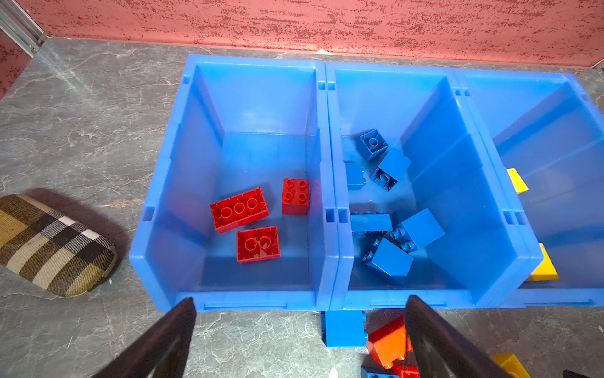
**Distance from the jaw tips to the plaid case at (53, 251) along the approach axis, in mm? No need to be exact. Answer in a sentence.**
In the gripper's forward direction, the gap from the tips to the plaid case at (53, 251) measures 103 millimetres.

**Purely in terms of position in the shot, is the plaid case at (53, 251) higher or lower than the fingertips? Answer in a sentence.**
In the shot, the plaid case at (53, 251) appears higher than the fingertips.

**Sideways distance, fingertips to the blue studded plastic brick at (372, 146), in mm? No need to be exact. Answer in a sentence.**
Laterally, the blue studded plastic brick at (372, 146) lies away from the gripper tips by 105 millimetres right.

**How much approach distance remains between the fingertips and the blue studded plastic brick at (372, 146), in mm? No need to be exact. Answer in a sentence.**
Along where the gripper points, the separation between its tips and the blue studded plastic brick at (372, 146) is 236 millimetres.

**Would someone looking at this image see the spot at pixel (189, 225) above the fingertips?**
Yes.

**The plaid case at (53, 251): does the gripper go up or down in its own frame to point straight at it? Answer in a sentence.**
In the end effector's frame, pointing straight at the plaid case at (53, 251) requires the gripper to move down.

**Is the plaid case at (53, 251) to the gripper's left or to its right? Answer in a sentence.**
From the hand's current position, the plaid case at (53, 251) is to the left.

